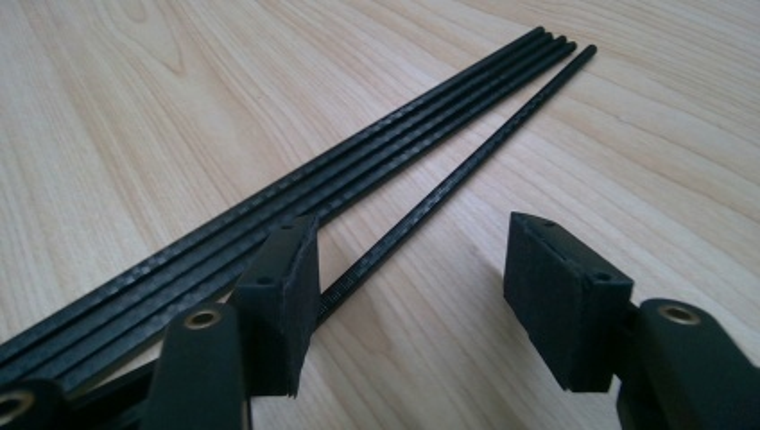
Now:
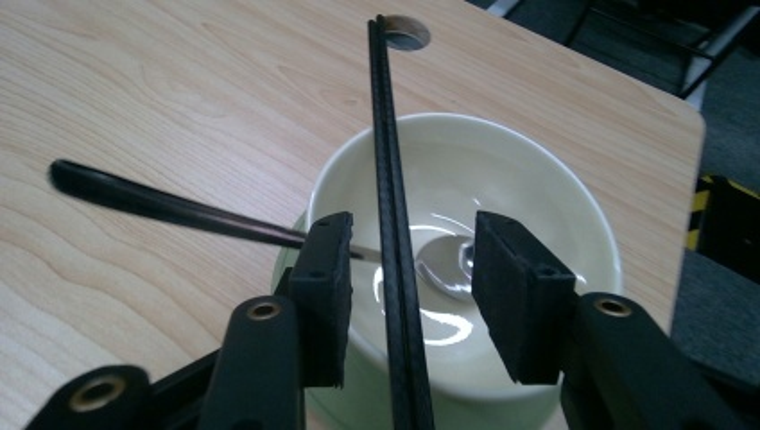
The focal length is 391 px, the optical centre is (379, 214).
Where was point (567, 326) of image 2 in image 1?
on the gripper
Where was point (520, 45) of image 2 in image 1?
out of view
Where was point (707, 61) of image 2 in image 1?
out of view
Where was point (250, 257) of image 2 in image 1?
out of view
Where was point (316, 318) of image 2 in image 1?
on the gripper
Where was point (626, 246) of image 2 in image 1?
out of view
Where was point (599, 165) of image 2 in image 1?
out of view
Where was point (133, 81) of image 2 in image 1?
out of view
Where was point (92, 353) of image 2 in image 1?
out of view
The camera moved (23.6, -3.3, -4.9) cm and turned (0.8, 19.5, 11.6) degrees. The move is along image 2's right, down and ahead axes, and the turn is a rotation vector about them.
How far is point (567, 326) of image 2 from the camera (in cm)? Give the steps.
In image 1: it moves with the camera, so can't triangulate
Depth ≈ 7.3 cm
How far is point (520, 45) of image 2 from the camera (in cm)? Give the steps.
In image 1: out of view, so can't triangulate
Depth ≈ 33.8 cm
